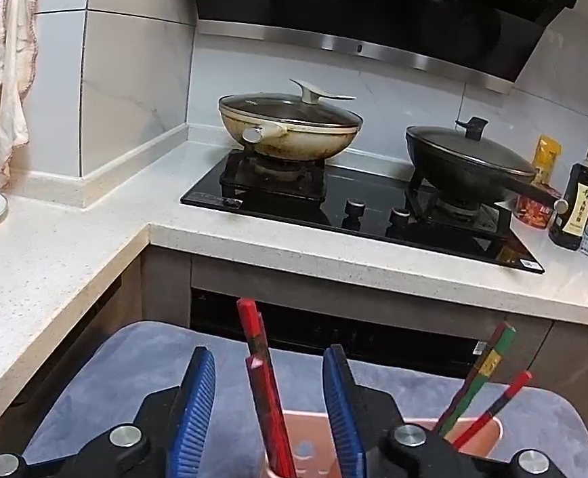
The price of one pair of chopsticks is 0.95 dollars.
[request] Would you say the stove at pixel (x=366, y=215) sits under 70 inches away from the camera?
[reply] yes
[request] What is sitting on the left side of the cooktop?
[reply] It is a cream-coloured pan with a glass lid.
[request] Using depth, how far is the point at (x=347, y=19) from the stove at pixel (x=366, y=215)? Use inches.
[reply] 20.0
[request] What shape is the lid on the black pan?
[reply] Round and slightly domed
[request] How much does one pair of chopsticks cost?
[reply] One pair of chopsticks costs 0.95 dollars.
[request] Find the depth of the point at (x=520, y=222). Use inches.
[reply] 40.9
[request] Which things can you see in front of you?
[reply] I can see two lidded pans on a black gas stove, a white countertop, bottles, a range hood, a blue-grey mat, and a pink container with red and green sticks.
